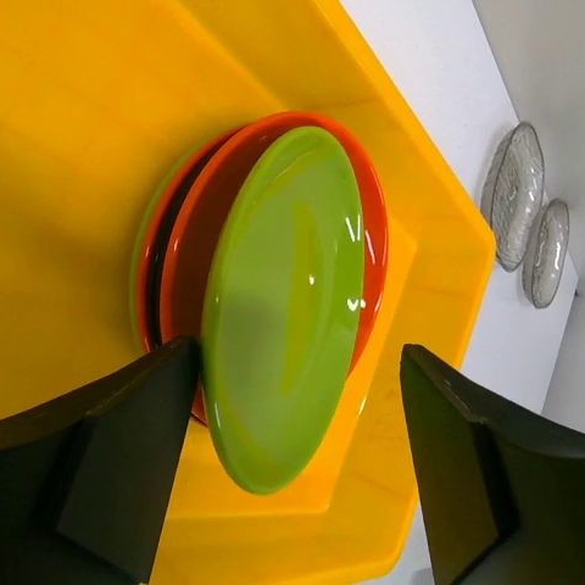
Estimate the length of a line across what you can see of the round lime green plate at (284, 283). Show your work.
Physical size ≈ 13.6 cm
Edges: (259, 492), (303, 127)
Apparent size = sqrt((303 - 259)^2 + (492 - 127)^2) = 368 px
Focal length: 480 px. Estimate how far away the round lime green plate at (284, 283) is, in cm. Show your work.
Depth = focal length * physical size / apparent size = 480 * 13.6 / 368 = 17.7 cm
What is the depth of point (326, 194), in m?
0.201
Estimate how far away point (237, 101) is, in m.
0.226
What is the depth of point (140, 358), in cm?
12.3
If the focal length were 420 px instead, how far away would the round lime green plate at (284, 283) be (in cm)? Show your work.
Depth = focal length * physical size / apparent size = 420 * 13.6 / 368 = 15.5 cm
